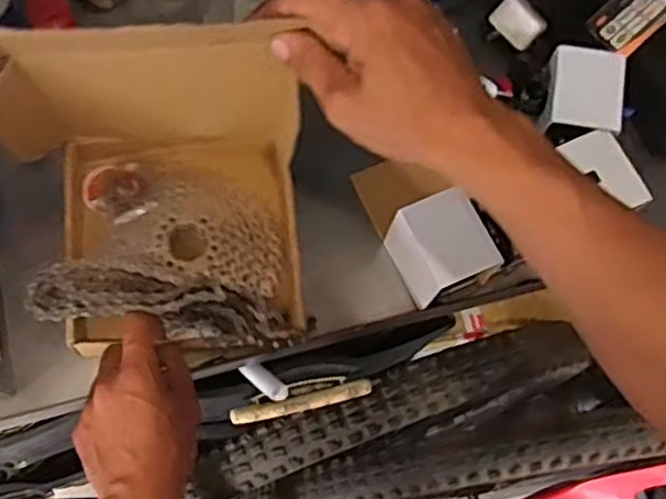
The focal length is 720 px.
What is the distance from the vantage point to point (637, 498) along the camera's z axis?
1.022 metres

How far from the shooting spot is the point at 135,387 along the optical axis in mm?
478

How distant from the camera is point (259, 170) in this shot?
0.656 metres

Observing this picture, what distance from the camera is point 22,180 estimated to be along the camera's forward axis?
25.31 inches

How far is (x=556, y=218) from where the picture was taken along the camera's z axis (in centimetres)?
39.3

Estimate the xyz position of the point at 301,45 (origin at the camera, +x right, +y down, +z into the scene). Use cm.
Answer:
(-2.1, -11.5, 42.6)

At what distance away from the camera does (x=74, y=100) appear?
522mm

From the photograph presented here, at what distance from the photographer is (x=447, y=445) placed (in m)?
0.764

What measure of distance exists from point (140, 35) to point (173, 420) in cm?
24.7

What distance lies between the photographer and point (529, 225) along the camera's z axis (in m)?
0.404

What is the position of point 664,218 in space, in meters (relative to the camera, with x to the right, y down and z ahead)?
(0.298, -0.024, 0.692)

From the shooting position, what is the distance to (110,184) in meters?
0.629

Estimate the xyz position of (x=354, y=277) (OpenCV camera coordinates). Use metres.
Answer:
(0.016, 0.028, 0.660)
